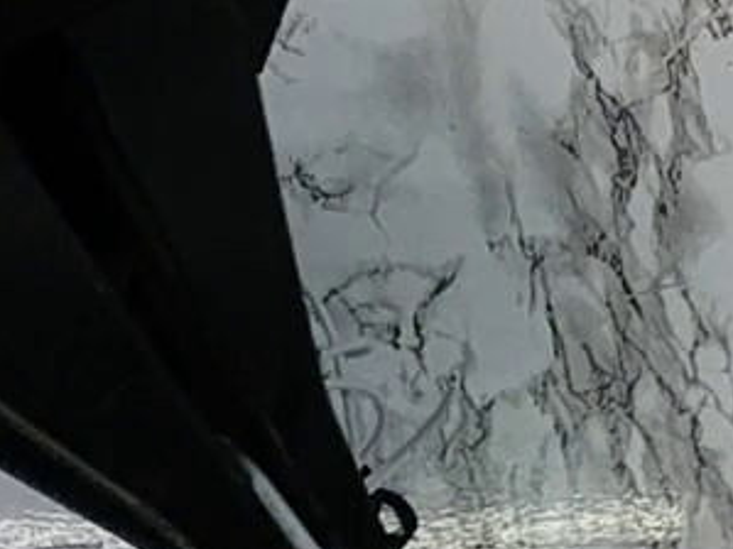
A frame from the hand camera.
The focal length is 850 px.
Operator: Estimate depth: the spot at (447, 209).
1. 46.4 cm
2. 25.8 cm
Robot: 2
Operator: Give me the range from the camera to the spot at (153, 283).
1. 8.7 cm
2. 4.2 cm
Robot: 1
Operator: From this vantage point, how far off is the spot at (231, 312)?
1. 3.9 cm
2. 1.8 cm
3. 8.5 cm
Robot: 3
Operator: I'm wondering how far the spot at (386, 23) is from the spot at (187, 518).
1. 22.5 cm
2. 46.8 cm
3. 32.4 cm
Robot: 1
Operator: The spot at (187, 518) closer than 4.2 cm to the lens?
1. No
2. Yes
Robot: 1
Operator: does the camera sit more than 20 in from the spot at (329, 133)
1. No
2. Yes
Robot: 1
